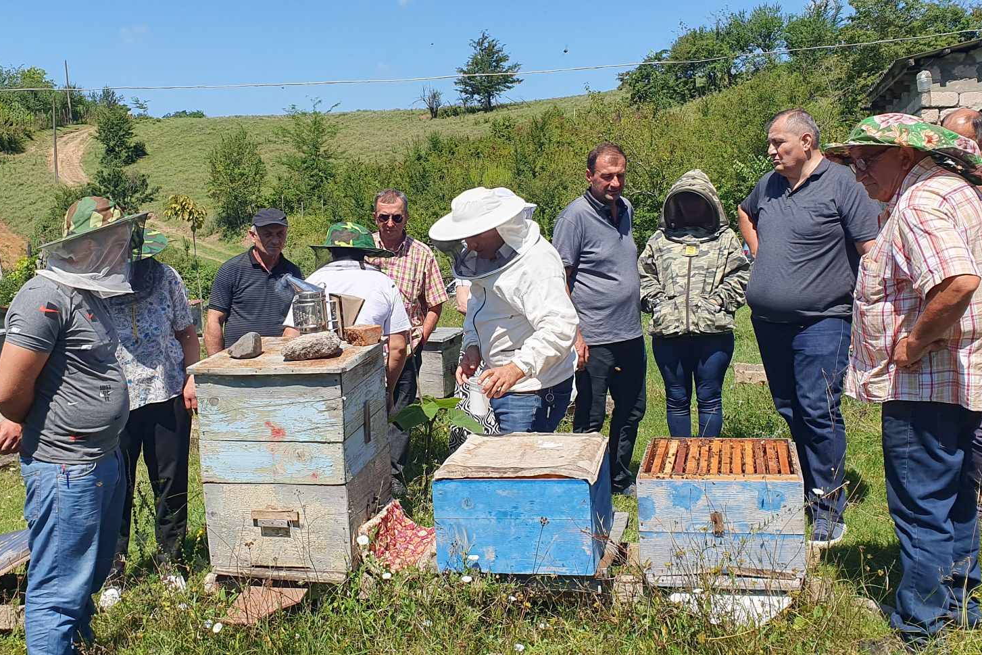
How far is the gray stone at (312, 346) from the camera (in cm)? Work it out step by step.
Opposite edges: (281, 349), (341, 343)
Physical size ~ 23.7 cm
Size in the image = sqrt((341 - 281)**2 + (349 - 343)**2) = 60 px
Focal length ~ 870 px
Depth = focal length * physical size / size in the image = 870 * 23.7 / 60 = 343.6 cm
